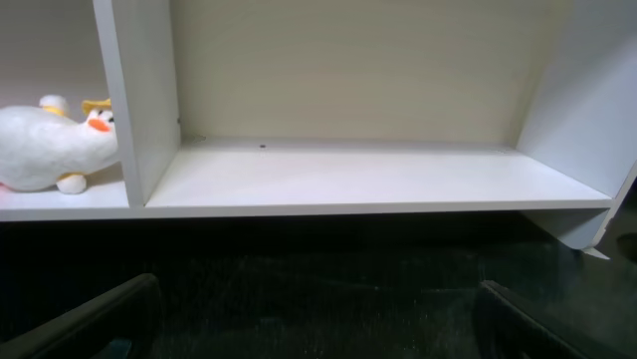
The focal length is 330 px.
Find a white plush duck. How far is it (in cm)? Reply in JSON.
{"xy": [50, 145], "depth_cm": 27.9}
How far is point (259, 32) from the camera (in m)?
0.414
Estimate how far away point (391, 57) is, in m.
0.454
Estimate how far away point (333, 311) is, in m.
0.321
